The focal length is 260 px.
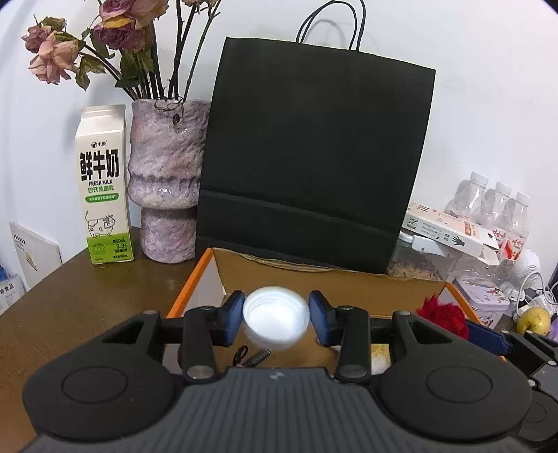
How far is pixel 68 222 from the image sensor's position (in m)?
0.536

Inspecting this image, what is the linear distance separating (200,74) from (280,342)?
16.06 inches

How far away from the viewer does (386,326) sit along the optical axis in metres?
0.098

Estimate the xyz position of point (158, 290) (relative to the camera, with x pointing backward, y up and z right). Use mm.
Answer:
(-314, -78, -158)

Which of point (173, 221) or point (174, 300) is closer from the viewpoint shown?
point (174, 300)

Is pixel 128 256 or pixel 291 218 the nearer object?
pixel 291 218

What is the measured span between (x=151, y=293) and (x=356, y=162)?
0.299 meters

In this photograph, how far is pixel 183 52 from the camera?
34.1cm

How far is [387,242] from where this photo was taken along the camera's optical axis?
292mm

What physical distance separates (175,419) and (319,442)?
1.14 inches

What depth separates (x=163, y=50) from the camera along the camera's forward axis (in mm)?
343

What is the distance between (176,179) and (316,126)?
18.6cm

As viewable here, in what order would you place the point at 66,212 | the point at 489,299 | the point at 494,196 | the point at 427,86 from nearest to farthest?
the point at 427,86 → the point at 489,299 → the point at 494,196 → the point at 66,212

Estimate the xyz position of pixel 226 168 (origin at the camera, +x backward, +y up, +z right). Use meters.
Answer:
(-0.301, 0.076, -0.062)

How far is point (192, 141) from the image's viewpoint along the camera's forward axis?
11.89 inches

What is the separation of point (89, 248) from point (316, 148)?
1.141ft

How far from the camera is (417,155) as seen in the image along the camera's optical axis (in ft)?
0.810

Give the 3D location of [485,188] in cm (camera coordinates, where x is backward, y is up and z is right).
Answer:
(-31.6, 6.9, 33.5)

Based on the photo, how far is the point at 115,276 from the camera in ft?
1.045

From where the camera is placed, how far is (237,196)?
0.311 metres

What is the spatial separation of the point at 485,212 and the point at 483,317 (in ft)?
0.590

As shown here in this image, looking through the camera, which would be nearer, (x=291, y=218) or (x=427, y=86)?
(x=427, y=86)

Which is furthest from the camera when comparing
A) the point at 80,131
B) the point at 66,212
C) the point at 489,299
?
the point at 66,212
